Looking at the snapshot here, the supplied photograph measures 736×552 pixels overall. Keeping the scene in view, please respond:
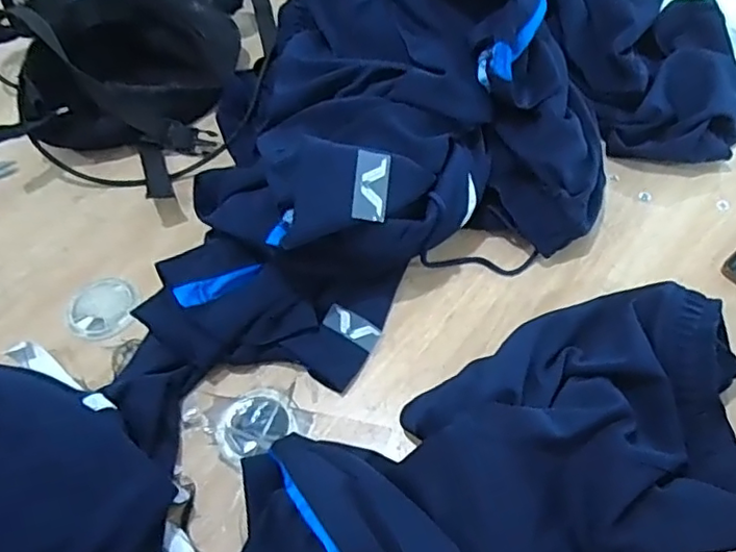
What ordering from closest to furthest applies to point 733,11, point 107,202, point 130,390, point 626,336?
1. point 626,336
2. point 130,390
3. point 107,202
4. point 733,11

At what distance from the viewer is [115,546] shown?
0.439 meters

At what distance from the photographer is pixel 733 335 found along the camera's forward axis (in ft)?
1.624

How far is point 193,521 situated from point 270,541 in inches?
2.87

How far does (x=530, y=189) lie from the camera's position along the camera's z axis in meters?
0.563

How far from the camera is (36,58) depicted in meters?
0.656

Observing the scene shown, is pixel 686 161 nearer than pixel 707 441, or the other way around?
pixel 707 441

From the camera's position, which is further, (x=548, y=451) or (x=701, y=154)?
(x=701, y=154)

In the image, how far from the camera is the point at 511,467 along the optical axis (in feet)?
1.317

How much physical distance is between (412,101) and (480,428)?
0.285 metres

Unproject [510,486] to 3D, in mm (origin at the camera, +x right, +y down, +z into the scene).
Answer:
(99, 146, 399)

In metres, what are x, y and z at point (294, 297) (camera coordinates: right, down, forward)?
(-0.063, 0.020, 0.555)

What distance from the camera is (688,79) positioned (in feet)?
2.001

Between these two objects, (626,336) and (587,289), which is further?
(587,289)

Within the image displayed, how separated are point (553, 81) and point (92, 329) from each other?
485 mm

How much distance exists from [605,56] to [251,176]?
1.309 ft

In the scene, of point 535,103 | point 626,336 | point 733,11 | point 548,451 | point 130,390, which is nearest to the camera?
point 548,451

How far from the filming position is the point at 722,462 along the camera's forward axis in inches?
16.79

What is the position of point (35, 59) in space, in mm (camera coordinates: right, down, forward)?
(-316, -207, 656)

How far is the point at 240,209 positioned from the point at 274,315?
101mm

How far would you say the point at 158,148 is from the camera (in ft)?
2.265

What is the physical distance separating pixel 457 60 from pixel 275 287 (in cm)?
26.2

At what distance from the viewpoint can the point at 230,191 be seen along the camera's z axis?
1.895ft
